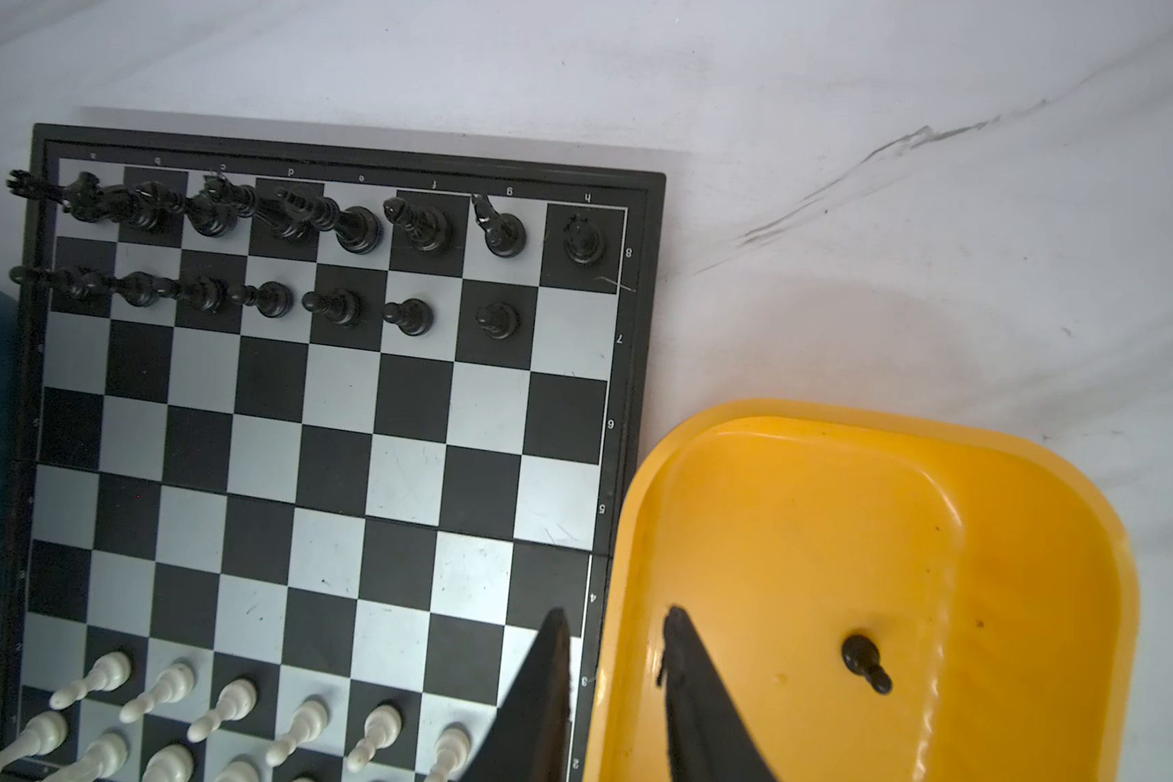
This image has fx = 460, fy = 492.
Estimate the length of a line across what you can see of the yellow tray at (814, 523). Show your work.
Physical span ≈ 16.4 cm
Opposite edges: (608, 602), (1138, 602)
Span in pixels = 1138 - 608 = 530 px
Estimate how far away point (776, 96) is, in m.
0.21
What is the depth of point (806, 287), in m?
0.21
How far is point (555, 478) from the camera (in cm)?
20.6
